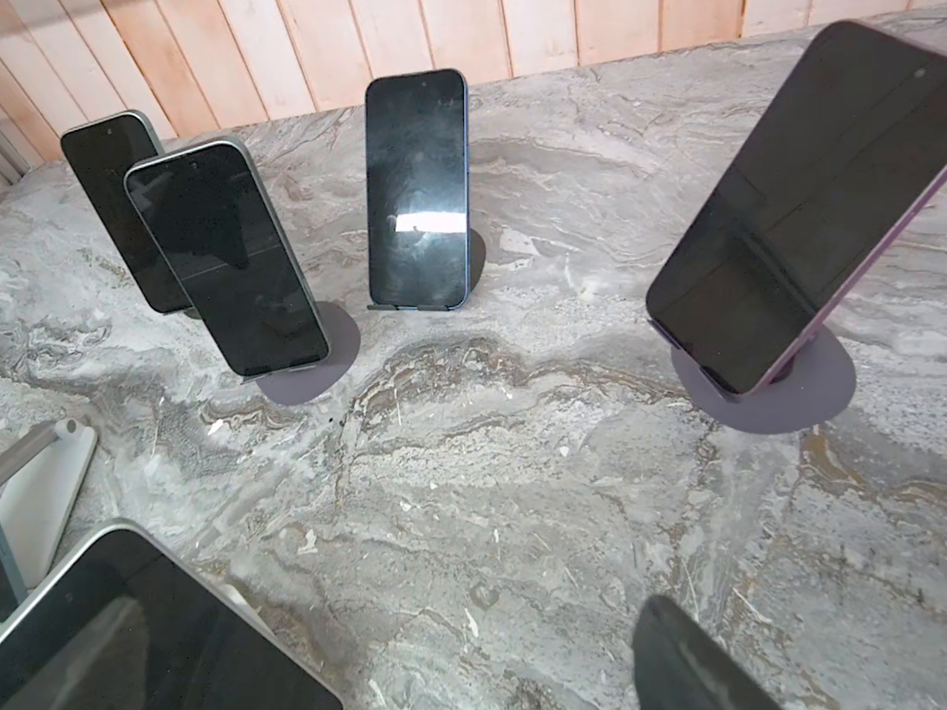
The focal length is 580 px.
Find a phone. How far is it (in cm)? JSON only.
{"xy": [881, 110], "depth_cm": 22.4}
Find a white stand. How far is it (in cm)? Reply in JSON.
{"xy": [37, 472], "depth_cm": 43.1}
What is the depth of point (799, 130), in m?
0.249
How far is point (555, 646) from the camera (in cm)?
26.8
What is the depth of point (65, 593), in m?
0.196
